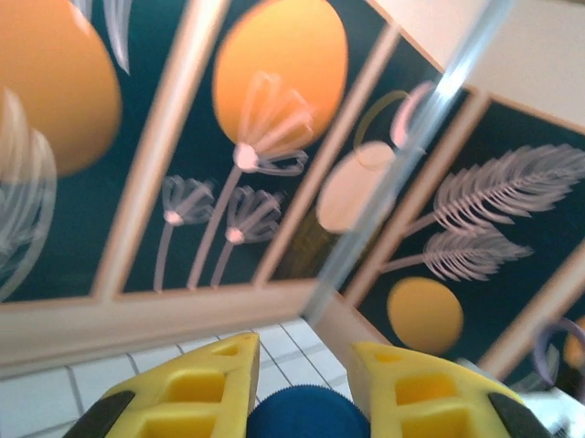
Query: What's the camera depth reading for the spot at (578, 101)? I need it in cm. A rough figure will do. Digits only.
Result: 68
Query: Say which is more distant from the camera: the spot at (196, 99) or the spot at (228, 186).
Result: spot at (228, 186)
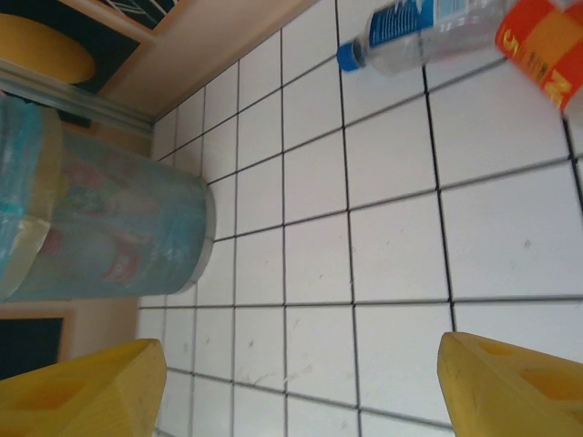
Query: What's the camera depth reading for the spot at (123, 230)? I need it in cm. A rough figure will do. Digits only.
Result: 46
Query: Say which is more distant from the camera: the spot at (286, 266) or the spot at (420, 31).
Result: spot at (286, 266)
